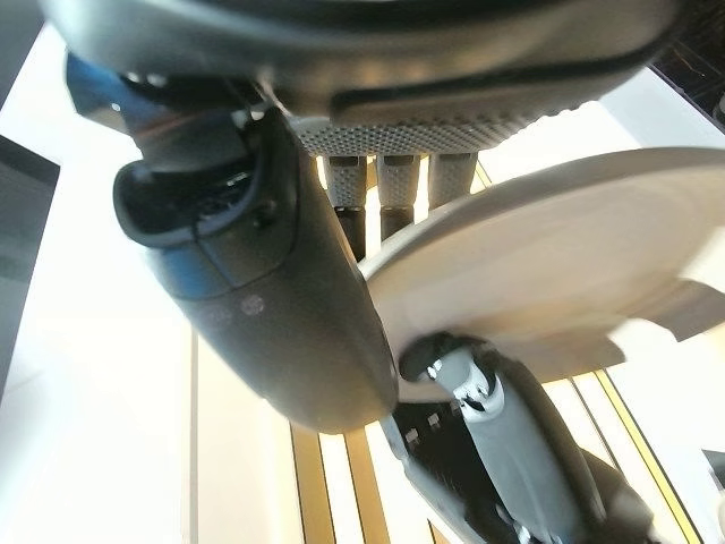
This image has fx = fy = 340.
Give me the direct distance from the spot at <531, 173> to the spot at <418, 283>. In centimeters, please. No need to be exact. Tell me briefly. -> Roughly 5 centimetres.
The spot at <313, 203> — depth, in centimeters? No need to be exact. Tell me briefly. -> It's 6 centimetres away.
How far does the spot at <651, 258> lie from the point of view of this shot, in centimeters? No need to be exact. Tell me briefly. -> Roughly 15 centimetres from the viewpoint.
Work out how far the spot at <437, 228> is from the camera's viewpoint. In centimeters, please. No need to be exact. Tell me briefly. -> Roughly 11 centimetres from the viewpoint.
